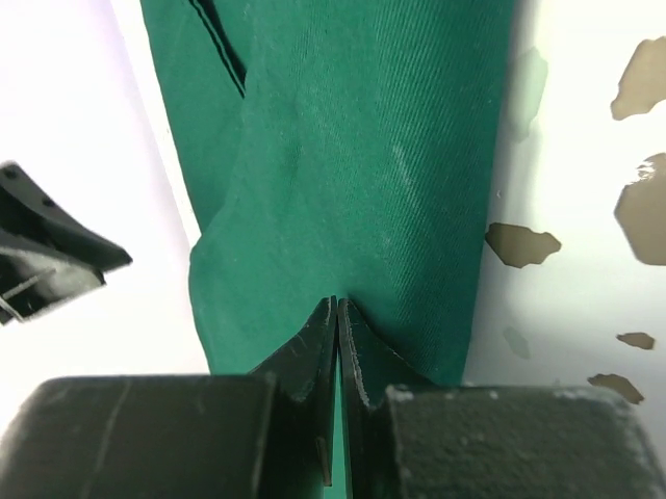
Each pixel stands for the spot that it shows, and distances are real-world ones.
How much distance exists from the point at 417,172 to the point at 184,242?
0.732 metres

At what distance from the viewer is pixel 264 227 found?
19.0cm

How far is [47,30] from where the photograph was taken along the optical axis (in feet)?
1.681

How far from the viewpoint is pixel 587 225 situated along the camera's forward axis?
0.078 meters

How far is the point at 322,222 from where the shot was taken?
0.448 feet

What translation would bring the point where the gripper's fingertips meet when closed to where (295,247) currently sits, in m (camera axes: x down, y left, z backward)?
(-0.021, 0.018, -0.021)

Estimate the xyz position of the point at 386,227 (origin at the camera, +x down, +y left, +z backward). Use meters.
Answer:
(-0.007, -0.011, -0.100)

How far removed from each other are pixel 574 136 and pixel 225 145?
190 millimetres

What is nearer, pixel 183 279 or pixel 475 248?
pixel 475 248

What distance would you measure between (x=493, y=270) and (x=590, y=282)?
0.96 inches

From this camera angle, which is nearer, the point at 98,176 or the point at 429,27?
the point at 429,27

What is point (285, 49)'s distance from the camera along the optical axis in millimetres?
113

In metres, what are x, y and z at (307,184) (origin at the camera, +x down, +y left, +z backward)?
(-0.024, 0.011, -0.138)

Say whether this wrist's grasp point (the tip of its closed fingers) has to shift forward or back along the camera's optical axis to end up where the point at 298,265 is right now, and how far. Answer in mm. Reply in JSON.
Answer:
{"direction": "forward", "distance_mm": 24}

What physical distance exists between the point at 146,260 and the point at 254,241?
60.5 centimetres

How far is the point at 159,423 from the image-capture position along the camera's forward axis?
0.032 metres

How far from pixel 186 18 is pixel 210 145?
0.216 ft

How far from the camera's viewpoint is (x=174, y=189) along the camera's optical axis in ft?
2.075

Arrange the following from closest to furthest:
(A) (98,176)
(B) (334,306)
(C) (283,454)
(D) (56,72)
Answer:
(C) (283,454) → (B) (334,306) → (D) (56,72) → (A) (98,176)

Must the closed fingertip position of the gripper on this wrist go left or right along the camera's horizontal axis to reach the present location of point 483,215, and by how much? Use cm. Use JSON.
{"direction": "right", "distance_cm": 3.4}

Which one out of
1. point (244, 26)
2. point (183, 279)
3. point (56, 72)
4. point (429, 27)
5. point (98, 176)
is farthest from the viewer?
point (183, 279)

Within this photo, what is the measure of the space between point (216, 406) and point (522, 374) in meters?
0.095

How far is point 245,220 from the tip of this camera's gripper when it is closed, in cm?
8.4

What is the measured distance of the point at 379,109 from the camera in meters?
0.086

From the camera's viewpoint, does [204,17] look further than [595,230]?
Yes

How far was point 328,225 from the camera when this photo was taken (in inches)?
5.14

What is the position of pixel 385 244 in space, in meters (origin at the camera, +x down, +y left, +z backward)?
(-0.003, -0.011, -0.102)
